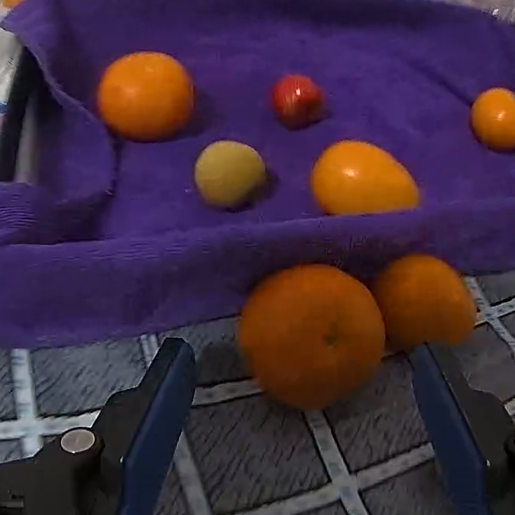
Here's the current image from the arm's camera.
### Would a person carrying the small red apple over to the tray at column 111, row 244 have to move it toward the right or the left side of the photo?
left

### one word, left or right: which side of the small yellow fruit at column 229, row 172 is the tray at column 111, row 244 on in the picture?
left

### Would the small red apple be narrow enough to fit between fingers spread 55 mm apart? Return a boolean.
True

